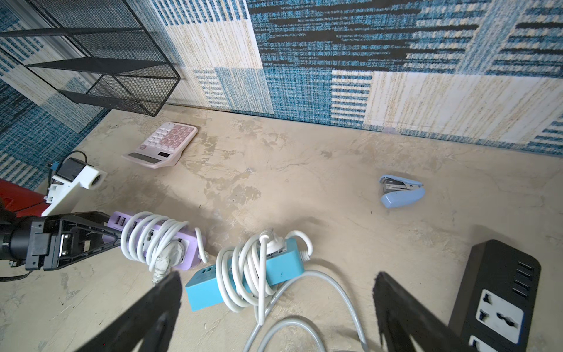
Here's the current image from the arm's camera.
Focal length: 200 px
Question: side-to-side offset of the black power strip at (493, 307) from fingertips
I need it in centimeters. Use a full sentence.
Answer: Lining my fingers up with the black power strip at (493, 307) takes a sideways move of 23.8 centimeters right.

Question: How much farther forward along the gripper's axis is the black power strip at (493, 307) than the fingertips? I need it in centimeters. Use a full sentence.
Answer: The black power strip at (493, 307) lies ahead of the gripper tips, along the gripper axis, by 7.5 centimeters.

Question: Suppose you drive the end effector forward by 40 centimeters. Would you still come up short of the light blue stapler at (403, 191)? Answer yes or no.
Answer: No.

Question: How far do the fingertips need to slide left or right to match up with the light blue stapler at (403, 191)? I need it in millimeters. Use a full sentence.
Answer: To line the gripper up with the light blue stapler at (403, 191), it needs to move 191 millimeters right.

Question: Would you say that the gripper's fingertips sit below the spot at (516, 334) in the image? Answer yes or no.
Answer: No.

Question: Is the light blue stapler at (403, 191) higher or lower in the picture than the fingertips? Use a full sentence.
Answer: In the picture, the light blue stapler at (403, 191) appears higher than the fingertips.

